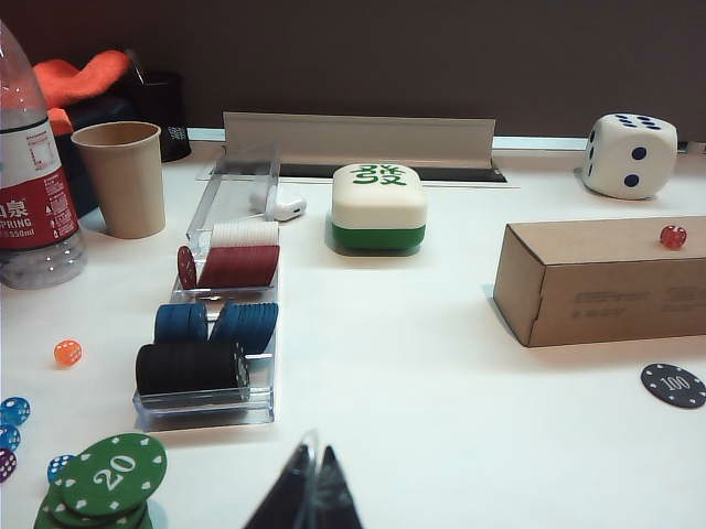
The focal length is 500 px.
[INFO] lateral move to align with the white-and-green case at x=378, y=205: right 2 centimetres
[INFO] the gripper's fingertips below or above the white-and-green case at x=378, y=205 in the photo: below
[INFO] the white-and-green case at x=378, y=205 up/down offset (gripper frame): down 9 centimetres
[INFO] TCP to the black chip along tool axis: 18 centimetres
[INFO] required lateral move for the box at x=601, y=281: right
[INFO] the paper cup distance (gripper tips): 42 centimetres
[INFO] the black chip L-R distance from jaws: right 21 centimetres
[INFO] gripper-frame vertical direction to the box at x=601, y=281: down
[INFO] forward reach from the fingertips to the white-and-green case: 34 centimetres
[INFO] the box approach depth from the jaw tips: 23 centimetres
